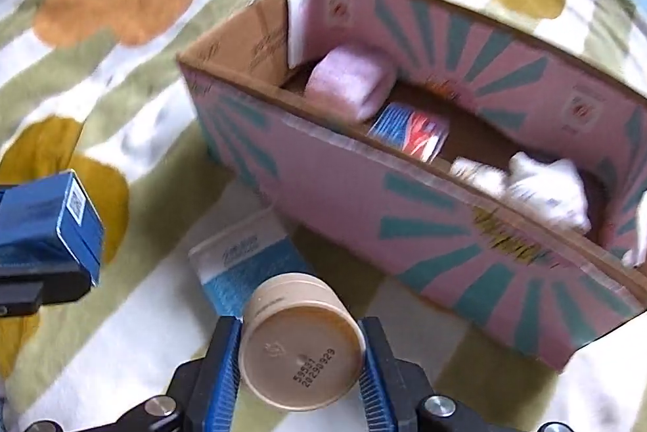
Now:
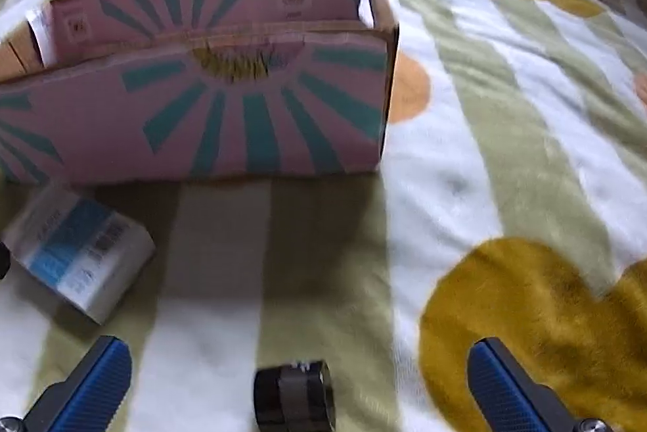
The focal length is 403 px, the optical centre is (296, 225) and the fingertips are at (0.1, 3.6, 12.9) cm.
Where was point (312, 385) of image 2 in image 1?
out of view
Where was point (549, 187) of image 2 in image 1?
out of view
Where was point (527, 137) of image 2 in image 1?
out of view
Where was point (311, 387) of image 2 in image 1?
out of view
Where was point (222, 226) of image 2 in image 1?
[405, 342]
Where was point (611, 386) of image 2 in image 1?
out of view
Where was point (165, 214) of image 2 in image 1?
[359, 296]
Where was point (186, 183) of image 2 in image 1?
[391, 278]
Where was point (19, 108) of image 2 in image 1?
[252, 120]
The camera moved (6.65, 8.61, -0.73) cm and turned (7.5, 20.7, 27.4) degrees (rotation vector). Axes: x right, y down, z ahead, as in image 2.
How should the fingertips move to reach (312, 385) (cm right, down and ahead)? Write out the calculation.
Same point in image 1: out of view, so can't triangulate
Depth by eye ≈ 16.6 cm
Right of the camera ≈ 0.7 cm
Down from the camera ≈ 7.0 cm
From the fingertips = (right, down, depth) − fingertips = (0.7, 7.0, 16.6) − (0.1, 3.6, 12.9) = (0.6, 3.4, 3.7) cm
Would closing now pinch that exact spot? no
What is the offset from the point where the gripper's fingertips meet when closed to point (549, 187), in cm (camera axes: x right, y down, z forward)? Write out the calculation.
Same point in image 1: out of view, so can't triangulate
Depth by eye ≈ 23.0 cm
Right of the camera ≈ 16.9 cm
Down from the camera ≈ -2.5 cm
From the fingertips = (right, down, depth) − fingertips = (16.9, -2.5, 23.0) − (0.1, 3.6, 12.9) = (16.8, -6.1, 10.1) cm
Would closing now pinch that exact spot? no
